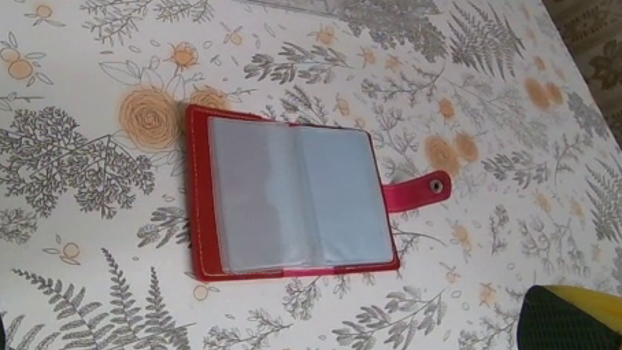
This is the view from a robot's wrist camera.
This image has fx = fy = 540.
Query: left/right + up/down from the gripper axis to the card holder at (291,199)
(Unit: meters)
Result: Shift 0.024 m to the right and 0.122 m down.
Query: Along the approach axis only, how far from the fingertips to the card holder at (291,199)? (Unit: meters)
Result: I'd say 0.211 m.
